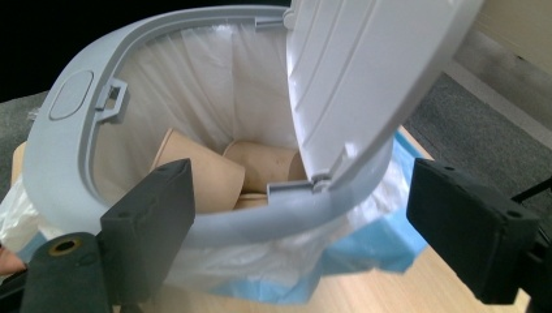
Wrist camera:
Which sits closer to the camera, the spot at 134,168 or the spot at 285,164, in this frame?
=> The spot at 134,168.
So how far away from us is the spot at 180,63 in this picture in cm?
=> Around 25.2 cm.
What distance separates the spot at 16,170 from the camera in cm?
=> Around 43.5 cm.
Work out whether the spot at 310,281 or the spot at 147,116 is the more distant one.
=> The spot at 147,116.
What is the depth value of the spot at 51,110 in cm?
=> Around 16.8 cm.
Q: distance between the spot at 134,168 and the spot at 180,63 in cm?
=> Around 10.0 cm.
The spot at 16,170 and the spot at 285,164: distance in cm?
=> Around 43.4 cm.
